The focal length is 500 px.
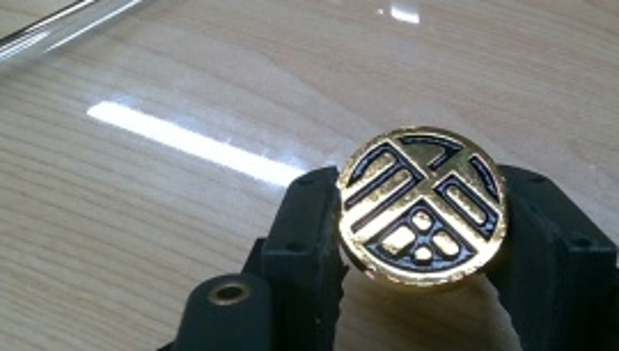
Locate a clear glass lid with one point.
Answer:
(234, 33)

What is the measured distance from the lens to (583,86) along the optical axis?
13.4cm

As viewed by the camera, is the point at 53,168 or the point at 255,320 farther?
the point at 53,168

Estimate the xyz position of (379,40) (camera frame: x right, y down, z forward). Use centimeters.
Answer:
(2.2, -4.2, 15.1)

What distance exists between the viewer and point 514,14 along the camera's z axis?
0.488 feet

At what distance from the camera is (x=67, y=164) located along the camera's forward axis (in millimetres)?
147

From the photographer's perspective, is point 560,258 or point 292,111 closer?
point 560,258

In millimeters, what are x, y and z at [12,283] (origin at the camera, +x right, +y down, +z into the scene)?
(-73, 27, 133)

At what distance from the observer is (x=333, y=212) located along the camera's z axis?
0.291 feet

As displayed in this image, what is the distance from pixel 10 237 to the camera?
0.139 meters

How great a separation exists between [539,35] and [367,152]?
0.276 feet

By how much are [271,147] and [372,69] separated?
0.125ft

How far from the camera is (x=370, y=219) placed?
0.295 feet

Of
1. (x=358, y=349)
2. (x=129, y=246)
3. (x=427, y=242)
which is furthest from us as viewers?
(x=129, y=246)

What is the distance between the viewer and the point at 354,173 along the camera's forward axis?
3.80 inches

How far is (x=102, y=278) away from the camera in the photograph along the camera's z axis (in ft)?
0.426

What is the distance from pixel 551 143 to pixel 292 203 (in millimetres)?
80

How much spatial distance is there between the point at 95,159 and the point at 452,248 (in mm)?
106
